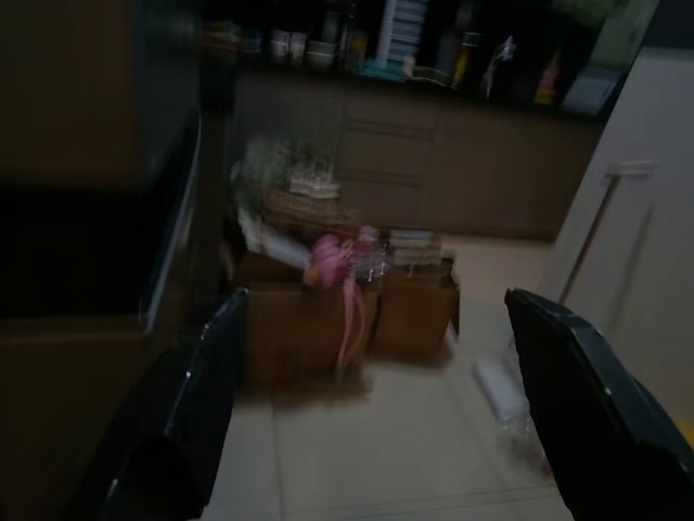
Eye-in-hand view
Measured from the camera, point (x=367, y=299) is 45 in away.
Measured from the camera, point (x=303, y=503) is 37 in away.
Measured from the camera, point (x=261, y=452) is 41 in away.
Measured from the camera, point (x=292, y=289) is 43 in away.
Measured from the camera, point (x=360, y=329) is 45 in away.
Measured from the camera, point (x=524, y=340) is 4 in away.
